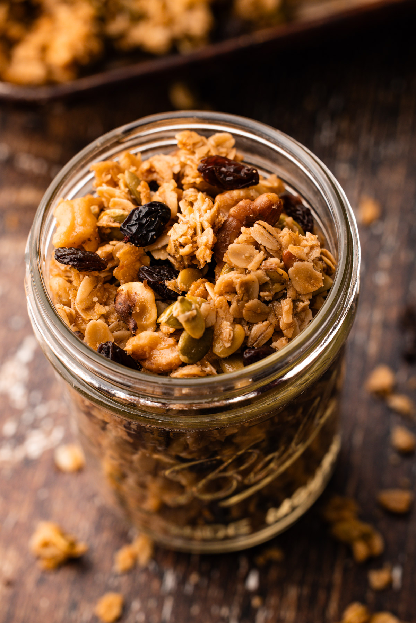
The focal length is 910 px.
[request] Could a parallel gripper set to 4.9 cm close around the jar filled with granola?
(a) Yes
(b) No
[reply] b
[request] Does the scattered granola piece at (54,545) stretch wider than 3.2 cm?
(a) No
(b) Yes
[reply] a
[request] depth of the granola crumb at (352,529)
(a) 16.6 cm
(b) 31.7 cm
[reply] b
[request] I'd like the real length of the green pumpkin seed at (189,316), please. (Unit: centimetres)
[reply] 1.1 cm
